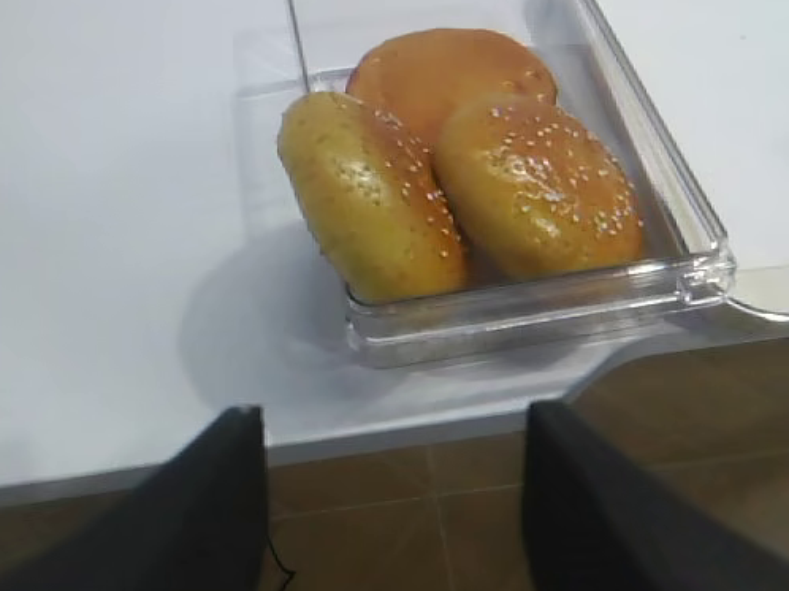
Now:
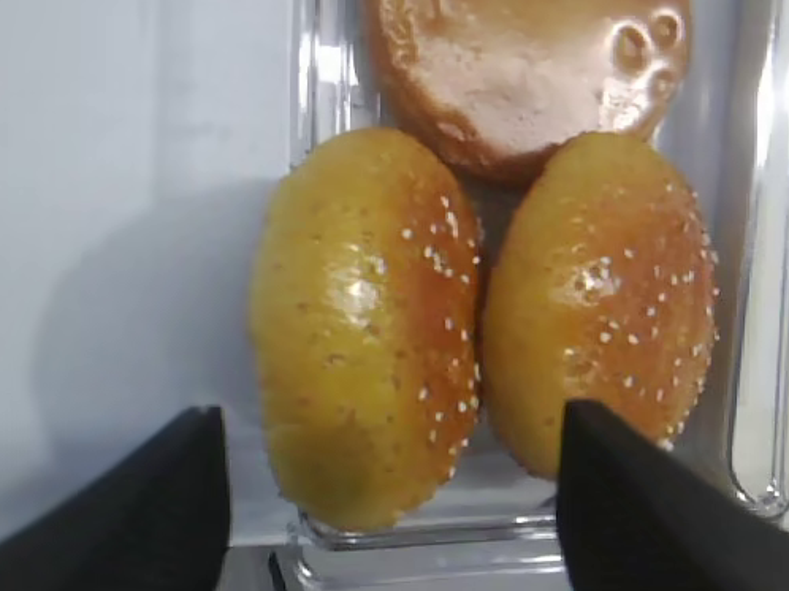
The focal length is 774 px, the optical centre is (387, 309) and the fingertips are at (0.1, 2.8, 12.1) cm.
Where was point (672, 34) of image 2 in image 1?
[538, 78]
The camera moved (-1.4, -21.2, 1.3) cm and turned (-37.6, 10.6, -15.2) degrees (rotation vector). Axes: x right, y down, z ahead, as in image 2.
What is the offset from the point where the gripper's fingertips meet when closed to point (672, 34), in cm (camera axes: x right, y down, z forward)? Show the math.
Match in image 1: (538, 78)
Lens distortion: small
Corrected for the turn = (538, 78) rotated by (37.6, -10.6, 15.2) degrees = (611, -652)
Shift in y = -652 - 34 = -686 px
Pixels from centre = -652 - 309 = -961 px
Depth = (focal length * move down - pixels from centre * move ahead) / shift = (774 * (-21.2) - (-961) * 1.3) / (-686) = (-16408.8 - (-1249.3)) / (-686) = -15159.5 / (-686) = 22.1 cm
Right of the camera = (x - centre x) * depth / focal length = (672 - 387) * 22.1 / 774 = 8.1 cm
Down from the camera = (y - centre y) * depth / focal length = (34 - 309) * 22.1 / 774 = -7.9 cm
Offset = (right, down, depth) - fingertips = (8.1, -7.9, 22.1) - (0.1, 2.8, 12.1) = (8.0, -10.7, 10.0) cm
Would the fingertips close on that exact spot? no
